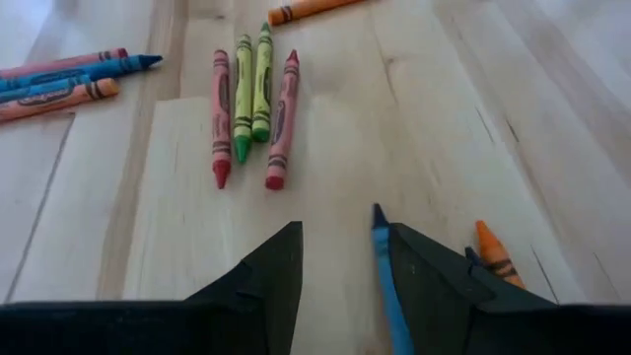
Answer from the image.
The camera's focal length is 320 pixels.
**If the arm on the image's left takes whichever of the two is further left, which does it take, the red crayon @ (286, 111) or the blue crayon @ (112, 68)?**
the blue crayon

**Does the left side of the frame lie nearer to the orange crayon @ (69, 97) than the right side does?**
yes

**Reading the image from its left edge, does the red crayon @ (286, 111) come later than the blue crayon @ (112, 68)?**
yes

